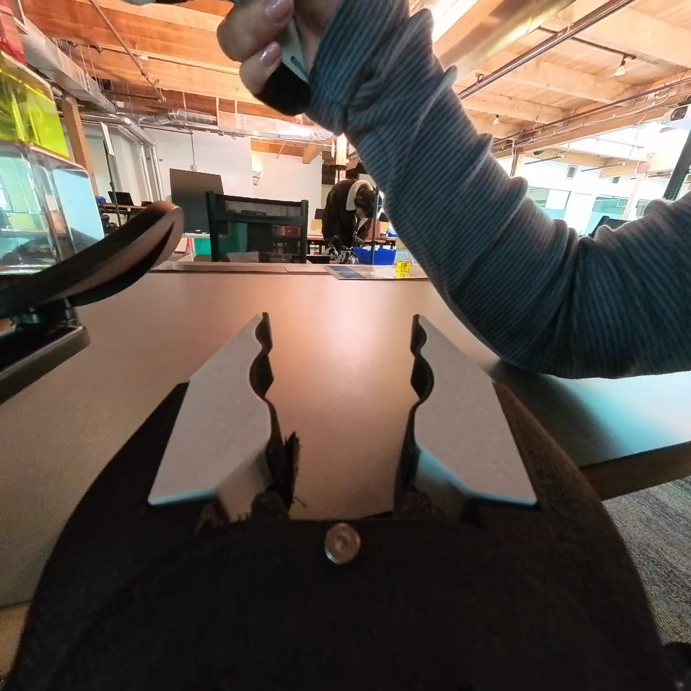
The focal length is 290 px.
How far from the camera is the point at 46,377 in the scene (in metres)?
0.19

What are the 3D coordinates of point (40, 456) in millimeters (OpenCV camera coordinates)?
(-138, 50, 131)

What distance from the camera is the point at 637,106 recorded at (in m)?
4.88

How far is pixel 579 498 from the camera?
6.1cm

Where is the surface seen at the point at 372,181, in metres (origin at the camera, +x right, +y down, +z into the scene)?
(0.193, -1.175, 2.082)

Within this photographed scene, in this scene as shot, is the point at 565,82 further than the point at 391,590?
Yes

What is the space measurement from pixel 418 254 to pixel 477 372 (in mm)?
144

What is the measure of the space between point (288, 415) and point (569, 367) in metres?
0.20

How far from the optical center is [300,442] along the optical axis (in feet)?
0.48

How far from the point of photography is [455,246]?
20.0 centimetres

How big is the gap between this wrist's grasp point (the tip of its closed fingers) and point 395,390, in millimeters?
75

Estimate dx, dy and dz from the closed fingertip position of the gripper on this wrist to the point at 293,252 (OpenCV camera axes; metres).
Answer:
(-0.263, -0.458, 1.322)

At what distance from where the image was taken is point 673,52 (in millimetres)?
3738

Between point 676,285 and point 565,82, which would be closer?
point 676,285

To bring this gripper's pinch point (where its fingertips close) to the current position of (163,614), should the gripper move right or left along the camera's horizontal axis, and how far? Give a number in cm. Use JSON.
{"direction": "left", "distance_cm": 2.7}

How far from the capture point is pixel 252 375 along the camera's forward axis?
0.09 m

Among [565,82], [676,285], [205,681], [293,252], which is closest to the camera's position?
[205,681]

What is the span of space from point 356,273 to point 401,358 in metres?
0.47

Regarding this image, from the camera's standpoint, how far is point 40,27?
3.78 metres

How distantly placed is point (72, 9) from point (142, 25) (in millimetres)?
783

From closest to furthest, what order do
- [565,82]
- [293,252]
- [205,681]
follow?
[205,681] → [293,252] → [565,82]

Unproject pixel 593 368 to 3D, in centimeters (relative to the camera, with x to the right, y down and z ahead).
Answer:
(17.3, 1.6, 20.2)

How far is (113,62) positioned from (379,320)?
723.6 cm

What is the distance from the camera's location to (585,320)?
0.19m

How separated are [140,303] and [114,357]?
172mm

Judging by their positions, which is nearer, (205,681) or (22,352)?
(205,681)

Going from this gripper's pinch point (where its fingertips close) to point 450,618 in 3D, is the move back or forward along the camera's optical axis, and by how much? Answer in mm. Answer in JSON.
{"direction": "back", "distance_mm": 110}
